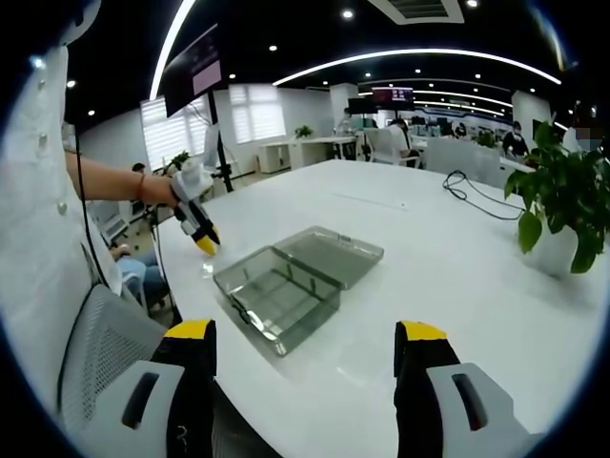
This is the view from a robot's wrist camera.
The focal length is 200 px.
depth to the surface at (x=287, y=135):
5499 mm.
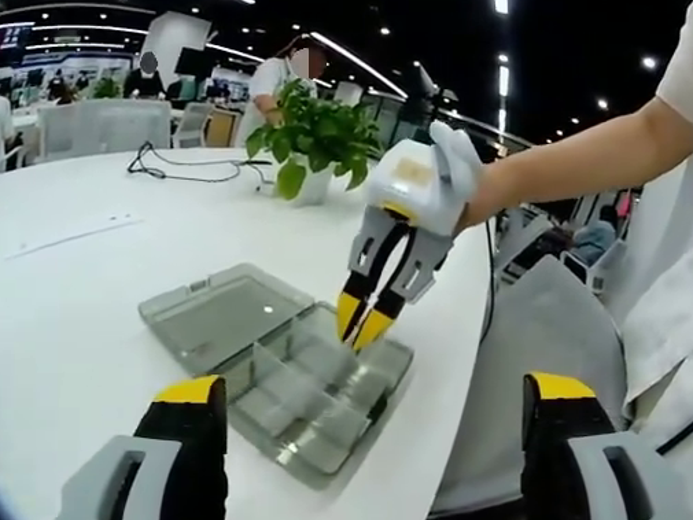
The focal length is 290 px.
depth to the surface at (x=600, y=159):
200 mm.
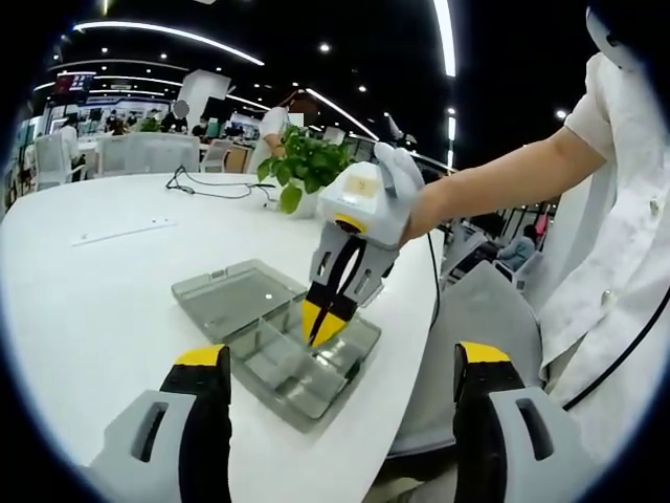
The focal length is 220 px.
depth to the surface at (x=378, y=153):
161 mm.
